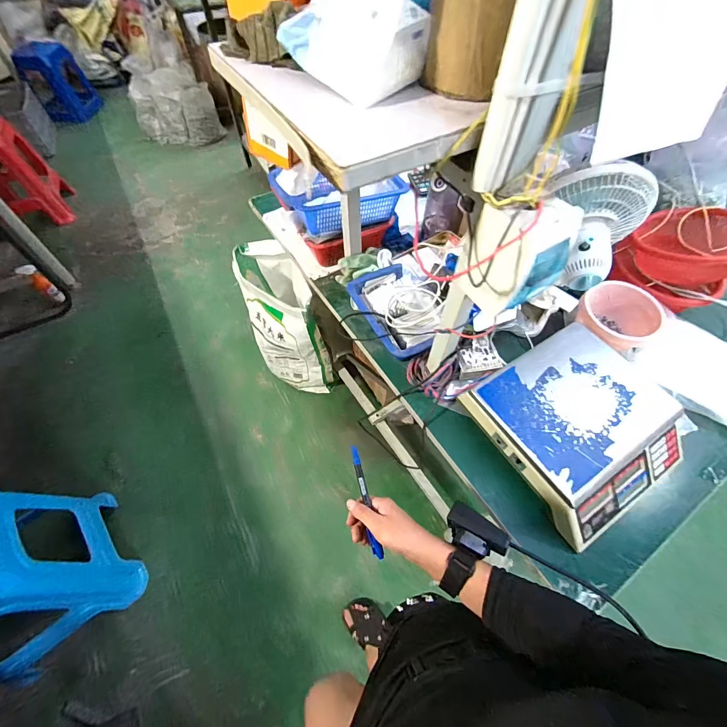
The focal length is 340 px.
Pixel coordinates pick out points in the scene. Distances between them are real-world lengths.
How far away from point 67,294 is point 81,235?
0.525 metres

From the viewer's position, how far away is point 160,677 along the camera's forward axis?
952 millimetres

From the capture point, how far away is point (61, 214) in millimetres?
1805

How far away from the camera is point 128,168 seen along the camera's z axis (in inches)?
81.64

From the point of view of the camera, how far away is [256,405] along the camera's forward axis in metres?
1.405

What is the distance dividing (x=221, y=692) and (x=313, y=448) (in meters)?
0.711

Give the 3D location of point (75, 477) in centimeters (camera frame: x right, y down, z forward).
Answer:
(-101.6, 40.2, 121.3)

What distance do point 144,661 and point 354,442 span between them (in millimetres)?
863

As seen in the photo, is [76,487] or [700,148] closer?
[700,148]

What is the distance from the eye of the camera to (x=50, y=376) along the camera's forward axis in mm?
1400

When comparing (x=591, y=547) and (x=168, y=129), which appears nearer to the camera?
(x=591, y=547)

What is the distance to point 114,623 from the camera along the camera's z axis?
1009 mm

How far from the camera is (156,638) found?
1.007 meters

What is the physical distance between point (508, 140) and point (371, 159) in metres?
0.132

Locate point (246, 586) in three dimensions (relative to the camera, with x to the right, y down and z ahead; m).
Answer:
(-0.370, 0.706, 1.088)

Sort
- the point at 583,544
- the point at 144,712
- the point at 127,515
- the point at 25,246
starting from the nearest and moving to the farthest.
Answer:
the point at 583,544
the point at 144,712
the point at 127,515
the point at 25,246

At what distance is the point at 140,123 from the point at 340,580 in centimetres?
277.2

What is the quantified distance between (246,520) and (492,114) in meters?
1.274

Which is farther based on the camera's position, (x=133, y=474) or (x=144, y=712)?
(x=133, y=474)

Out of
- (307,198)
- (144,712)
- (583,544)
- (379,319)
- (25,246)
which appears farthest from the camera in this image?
(25,246)

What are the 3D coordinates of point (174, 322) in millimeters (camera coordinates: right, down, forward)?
(-858, -187, 1561)

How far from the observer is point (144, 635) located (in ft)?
3.305

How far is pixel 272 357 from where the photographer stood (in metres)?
1.252
